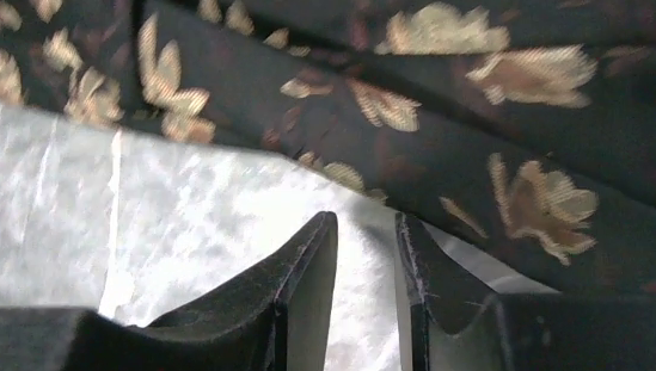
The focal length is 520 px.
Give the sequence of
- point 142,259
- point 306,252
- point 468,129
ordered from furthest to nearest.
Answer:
point 142,259, point 468,129, point 306,252

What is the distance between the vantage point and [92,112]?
193mm

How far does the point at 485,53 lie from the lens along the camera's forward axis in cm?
13.1

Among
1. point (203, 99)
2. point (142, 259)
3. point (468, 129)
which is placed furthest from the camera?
point (142, 259)

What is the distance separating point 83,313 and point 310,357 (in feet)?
0.256

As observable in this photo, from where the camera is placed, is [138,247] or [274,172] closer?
[274,172]

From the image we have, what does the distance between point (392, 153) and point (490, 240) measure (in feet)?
0.117

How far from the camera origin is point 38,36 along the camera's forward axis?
0.193 m

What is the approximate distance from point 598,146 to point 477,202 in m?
0.034

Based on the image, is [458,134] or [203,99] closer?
[458,134]

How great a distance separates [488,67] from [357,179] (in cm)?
4.8

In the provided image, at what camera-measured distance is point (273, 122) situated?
0.515 feet

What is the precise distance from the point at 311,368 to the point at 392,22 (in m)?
0.090

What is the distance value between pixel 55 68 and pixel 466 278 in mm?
170

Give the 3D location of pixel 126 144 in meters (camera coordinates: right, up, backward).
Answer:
(-0.074, 0.015, -0.199)

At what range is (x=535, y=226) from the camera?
130 millimetres

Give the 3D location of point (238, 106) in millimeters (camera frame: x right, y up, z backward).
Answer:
(-27, 24, -161)

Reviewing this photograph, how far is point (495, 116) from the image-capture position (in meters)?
0.132

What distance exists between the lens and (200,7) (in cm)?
16.5

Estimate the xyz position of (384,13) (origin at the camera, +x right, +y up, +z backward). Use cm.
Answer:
(1.5, 4.7, -13.9)

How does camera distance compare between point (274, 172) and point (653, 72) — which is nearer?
point (653, 72)

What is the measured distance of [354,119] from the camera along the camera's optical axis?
0.146 m

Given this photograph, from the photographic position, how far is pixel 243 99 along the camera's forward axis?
0.159 meters
